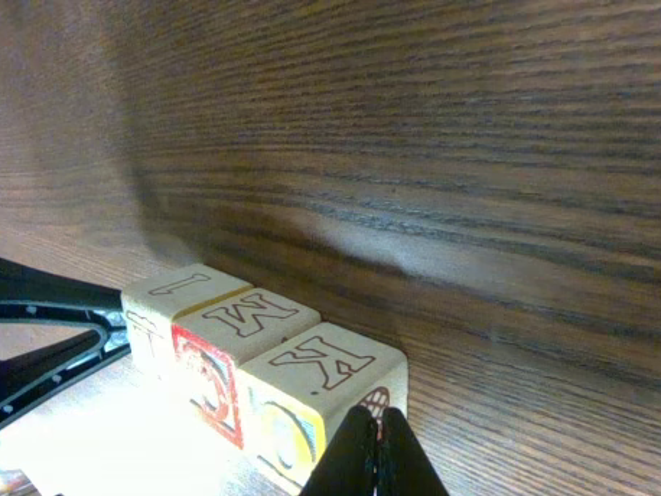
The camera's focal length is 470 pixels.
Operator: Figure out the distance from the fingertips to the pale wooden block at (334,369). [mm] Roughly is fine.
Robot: approx 19 millimeters
